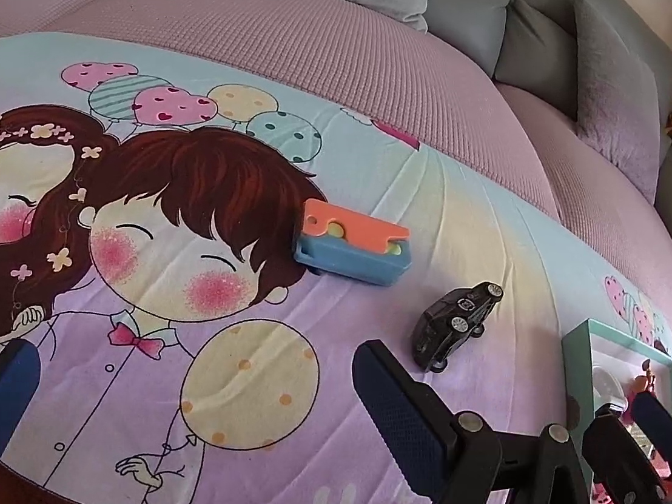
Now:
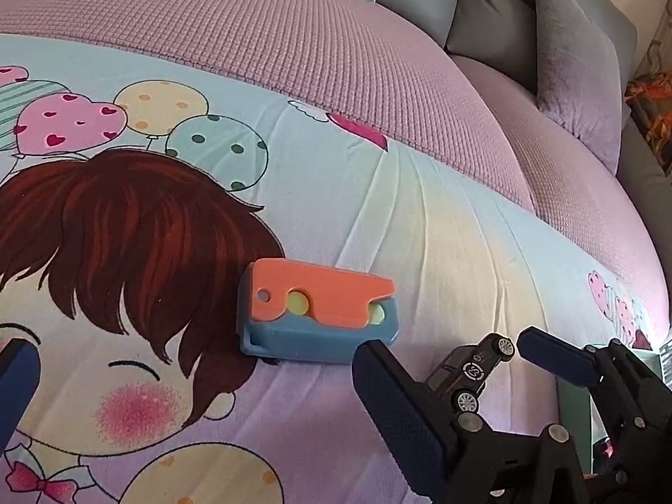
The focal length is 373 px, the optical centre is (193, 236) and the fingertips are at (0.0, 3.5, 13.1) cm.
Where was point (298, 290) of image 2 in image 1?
[336, 222]
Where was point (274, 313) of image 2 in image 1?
[318, 232]
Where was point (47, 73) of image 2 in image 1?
[153, 71]
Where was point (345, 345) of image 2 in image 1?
[368, 263]
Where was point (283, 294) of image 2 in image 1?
[325, 222]
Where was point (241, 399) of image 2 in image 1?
[292, 293]
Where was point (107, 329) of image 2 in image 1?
[201, 235]
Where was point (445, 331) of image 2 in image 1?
[453, 282]
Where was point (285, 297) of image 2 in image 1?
[326, 224]
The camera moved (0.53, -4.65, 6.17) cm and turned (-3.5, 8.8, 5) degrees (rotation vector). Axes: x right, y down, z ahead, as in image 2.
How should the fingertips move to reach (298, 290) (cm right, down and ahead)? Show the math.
Match in image 1: (336, 222)
Lens distortion: small
Corrected for the turn = (336, 222) rotated by (3.5, -8.8, -5) degrees = (271, 191)
Parallax in y = 191 - 290 = -99 px
Pixels from centre = 191 - 236 = -45 px
Depth = (focal length × move down - pixels from centre × move ahead) / parallax = (373 × (-4.65) - (-45) × 6.17) / (-99) = (-1734.45 - (-277.65)) / (-99) = -1456.8 / (-99) = 14.7 cm
Right of the camera ≈ 4.3 cm
Down from the camera ≈ 2.2 cm
From the fingertips = (right, down, depth) - fingertips = (4.3, 2.2, 14.7) - (0.0, 3.5, 13.1) = (4.3, -1.3, 1.6) cm
Between the fingers? no
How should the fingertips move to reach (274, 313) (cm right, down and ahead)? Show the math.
Match in image 1: (318, 232)
Lens distortion: small
Corrected for the turn = (318, 232) rotated by (3.5, -8.8, -5) degrees = (256, 202)
Parallax in y = 202 - 313 = -111 px
Pixels from centre = 202 - 236 = -34 px
Depth = (focal length × move down - pixels from centre × move ahead) / parallax = (373 × (-4.65) - (-34) × 6.17) / (-111) = (-1734.45 - (-209.78)) / (-111) = -1524.67 / (-111) = 13.7 cm
Right of the camera = (x - centre x) × depth / focal length = (274 - 193) × 13.7 / 373 = 3.0 cm
Down from the camera = (y - centre y) × depth / focal length = (313 - 236) × 13.7 / 373 = 2.8 cm
From the fingertips = (right, down, depth) - fingertips = (3.0, 2.8, 13.7) - (0.0, 3.5, 13.1) = (3.0, -0.7, 0.6) cm
Between the fingers? maybe
